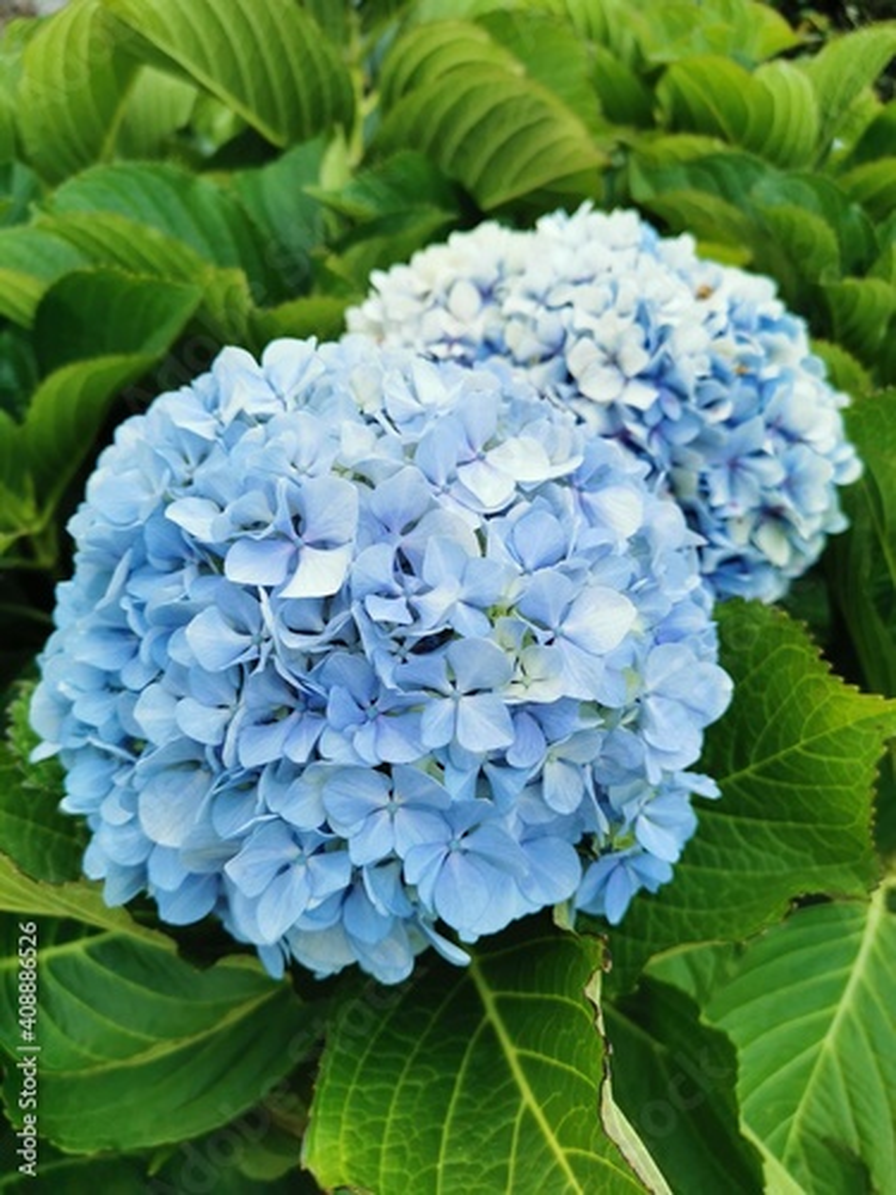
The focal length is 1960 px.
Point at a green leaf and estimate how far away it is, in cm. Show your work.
Pixel: (170, 211)
Edge pixels: (77, 178), (261, 244)
Size in pixels = sqrt((261 - 77)**2 + (244 - 178)**2) = 195 px
Actual size ~ 7.9 cm
Depth = focal length * actual size / size in pixels = 1960 * 7.9 / 195 = 79.4 cm
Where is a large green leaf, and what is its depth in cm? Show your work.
Pixel: (483, 118)
Edge pixels: (390, 56), (596, 190)
Size in pixels = sqrt((596 - 390)**2 + (190 - 56)**2) = 246 px
Actual size ~ 10.2 cm
Depth = focal length * actual size / size in pixels = 1960 * 10.2 / 246 = 81.3 cm
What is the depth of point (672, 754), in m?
0.576
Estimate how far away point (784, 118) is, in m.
0.880
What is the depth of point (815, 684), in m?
0.617
